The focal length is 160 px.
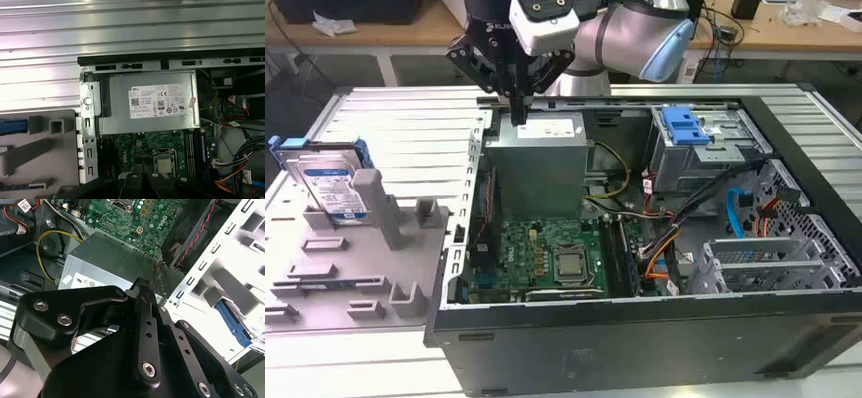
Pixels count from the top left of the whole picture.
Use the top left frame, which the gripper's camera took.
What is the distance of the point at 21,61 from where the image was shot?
37.5 centimetres

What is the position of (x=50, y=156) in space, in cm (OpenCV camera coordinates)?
(-18.1, 12.1, 36.2)

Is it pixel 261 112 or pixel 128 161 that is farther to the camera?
pixel 128 161

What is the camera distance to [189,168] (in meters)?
0.356

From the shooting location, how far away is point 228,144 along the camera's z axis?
375mm

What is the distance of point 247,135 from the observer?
12.77 inches

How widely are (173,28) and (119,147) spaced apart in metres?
0.299

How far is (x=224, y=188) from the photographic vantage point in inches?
12.58

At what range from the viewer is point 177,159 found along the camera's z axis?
358 millimetres

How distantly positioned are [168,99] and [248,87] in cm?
16.2

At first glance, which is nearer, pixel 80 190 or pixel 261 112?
pixel 80 190

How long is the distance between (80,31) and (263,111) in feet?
1.295

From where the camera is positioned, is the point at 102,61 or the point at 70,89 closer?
the point at 102,61

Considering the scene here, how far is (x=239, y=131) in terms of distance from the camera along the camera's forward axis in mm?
379

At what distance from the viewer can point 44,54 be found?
376 mm

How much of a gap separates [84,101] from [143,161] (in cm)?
20.9

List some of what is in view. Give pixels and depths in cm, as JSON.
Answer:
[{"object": "power supply", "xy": [152, 106], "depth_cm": 22.1}]

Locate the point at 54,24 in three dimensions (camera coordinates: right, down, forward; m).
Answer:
(-0.180, -0.180, 0.378)
